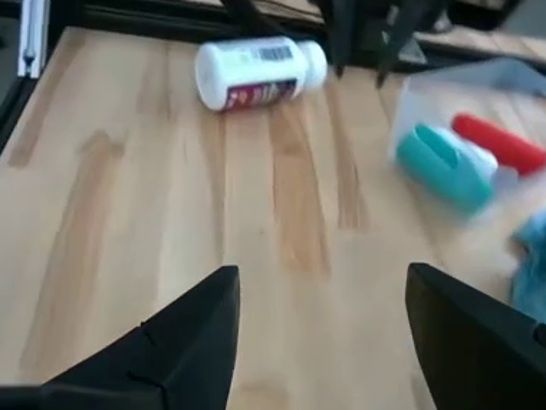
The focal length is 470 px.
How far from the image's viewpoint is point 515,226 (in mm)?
455

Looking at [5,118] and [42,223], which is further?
[5,118]

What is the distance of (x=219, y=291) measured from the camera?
0.290 ft

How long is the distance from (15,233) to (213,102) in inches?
8.67

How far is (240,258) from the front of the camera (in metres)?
0.371

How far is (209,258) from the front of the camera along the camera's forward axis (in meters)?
0.366

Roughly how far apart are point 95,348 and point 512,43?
2.554ft

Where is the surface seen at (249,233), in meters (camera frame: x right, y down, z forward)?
(-0.019, 0.024, 0.391)

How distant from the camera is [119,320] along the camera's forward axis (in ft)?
1.043

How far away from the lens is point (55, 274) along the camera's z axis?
0.332 metres

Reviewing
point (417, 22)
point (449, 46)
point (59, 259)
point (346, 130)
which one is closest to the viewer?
point (417, 22)

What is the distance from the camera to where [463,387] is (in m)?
0.080

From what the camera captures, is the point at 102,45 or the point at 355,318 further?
the point at 102,45

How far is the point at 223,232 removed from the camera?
1.268 ft

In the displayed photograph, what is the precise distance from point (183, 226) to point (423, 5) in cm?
23.9

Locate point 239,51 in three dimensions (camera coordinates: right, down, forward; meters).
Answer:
(-0.033, -0.151, 0.462)

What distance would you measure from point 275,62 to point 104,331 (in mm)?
303
